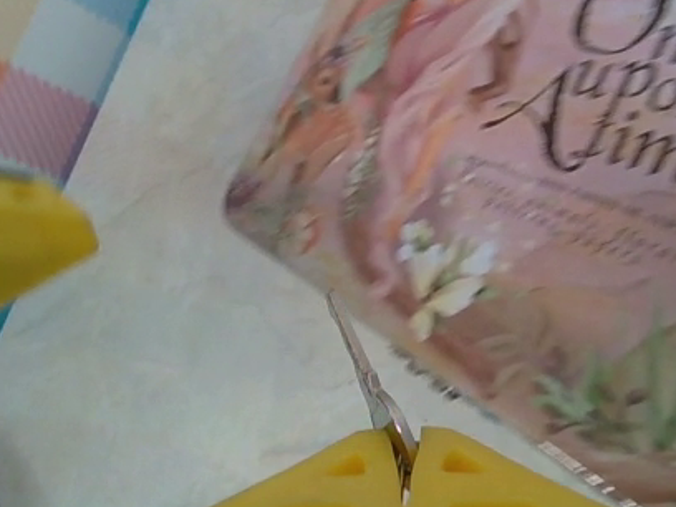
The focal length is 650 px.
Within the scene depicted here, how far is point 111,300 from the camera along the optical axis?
511 mm

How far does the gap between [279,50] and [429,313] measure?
321 millimetres

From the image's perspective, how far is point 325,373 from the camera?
0.32 m

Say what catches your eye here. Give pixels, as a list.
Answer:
- key (365, 378)

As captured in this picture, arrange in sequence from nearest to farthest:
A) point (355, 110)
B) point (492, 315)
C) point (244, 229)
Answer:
point (492, 315) < point (355, 110) < point (244, 229)

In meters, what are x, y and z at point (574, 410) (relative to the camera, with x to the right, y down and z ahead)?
(0.053, 0.035, 0.142)

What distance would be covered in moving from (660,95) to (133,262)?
0.43 m

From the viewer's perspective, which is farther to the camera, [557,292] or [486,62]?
[486,62]

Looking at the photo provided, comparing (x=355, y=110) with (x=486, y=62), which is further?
(x=355, y=110)

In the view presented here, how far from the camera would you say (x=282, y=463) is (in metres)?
0.33

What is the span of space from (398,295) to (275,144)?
0.10 meters

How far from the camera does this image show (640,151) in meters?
0.15

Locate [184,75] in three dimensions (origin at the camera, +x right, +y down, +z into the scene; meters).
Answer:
(-0.127, -0.149, 0.547)

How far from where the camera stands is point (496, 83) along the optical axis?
18.8 centimetres

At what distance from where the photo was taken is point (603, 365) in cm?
14.0

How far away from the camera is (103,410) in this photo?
0.47 m

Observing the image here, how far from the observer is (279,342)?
356 millimetres

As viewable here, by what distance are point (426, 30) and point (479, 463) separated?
17.0 centimetres
